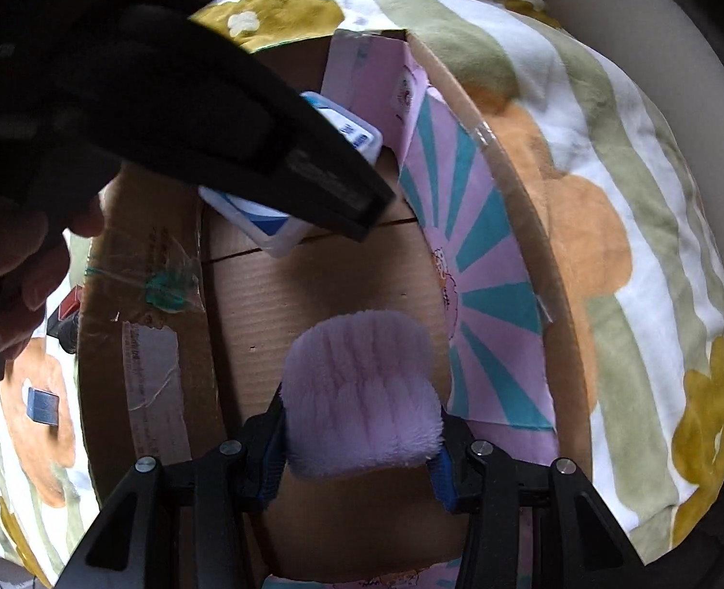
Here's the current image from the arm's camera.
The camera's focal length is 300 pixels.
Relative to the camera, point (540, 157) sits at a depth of 19.8 centimeters.
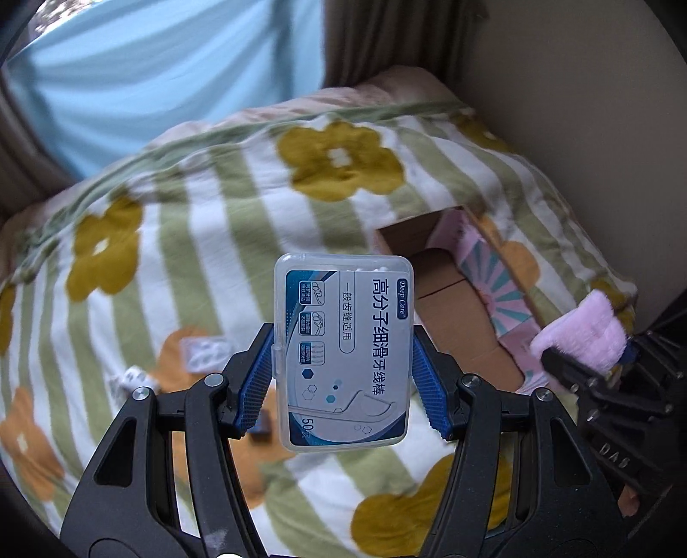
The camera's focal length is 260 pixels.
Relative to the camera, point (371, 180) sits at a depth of 52.1 centimeters.
